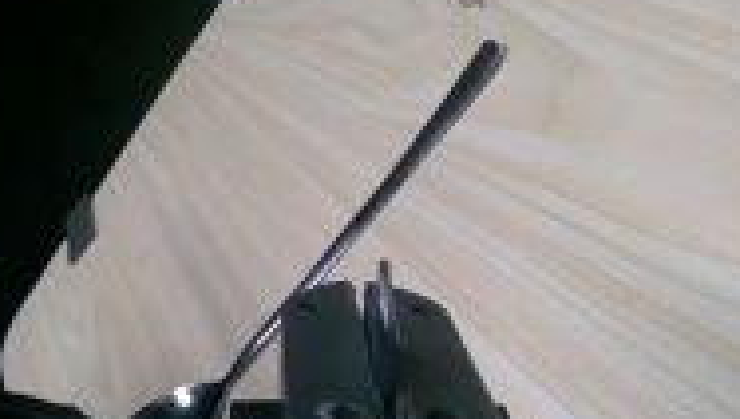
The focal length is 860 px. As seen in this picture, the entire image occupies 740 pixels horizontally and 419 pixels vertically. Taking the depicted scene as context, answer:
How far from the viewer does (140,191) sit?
0.402 metres

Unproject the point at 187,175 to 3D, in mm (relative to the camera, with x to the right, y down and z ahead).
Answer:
(-80, -15, 372)

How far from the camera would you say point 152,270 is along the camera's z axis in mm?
353

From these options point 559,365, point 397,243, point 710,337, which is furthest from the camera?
point 397,243

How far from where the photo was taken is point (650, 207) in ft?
0.628

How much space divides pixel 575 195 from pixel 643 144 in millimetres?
18

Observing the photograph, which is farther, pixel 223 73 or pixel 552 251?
pixel 223 73

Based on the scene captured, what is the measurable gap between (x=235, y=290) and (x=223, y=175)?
0.066 m

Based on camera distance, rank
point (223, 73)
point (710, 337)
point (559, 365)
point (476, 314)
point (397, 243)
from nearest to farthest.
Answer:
point (710, 337) < point (559, 365) < point (476, 314) < point (397, 243) < point (223, 73)

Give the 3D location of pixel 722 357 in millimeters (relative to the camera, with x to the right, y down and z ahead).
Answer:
(64, 27, 163)

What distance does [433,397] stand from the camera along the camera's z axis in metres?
0.084

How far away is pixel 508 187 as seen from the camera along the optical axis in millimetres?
226

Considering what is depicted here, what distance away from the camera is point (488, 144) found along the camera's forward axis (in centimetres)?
23.9

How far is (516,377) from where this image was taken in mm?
193

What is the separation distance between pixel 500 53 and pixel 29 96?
83.1 cm

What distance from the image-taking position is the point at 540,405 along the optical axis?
185 mm

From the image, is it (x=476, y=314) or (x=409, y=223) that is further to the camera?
(x=409, y=223)

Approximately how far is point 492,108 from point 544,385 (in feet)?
0.287

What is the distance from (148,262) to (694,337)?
9.67 inches

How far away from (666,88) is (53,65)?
2.896 ft

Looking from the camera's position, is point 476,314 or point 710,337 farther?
point 476,314

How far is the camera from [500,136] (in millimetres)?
237

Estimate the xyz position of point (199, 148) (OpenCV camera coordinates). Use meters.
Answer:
(-0.075, -0.027, 0.376)
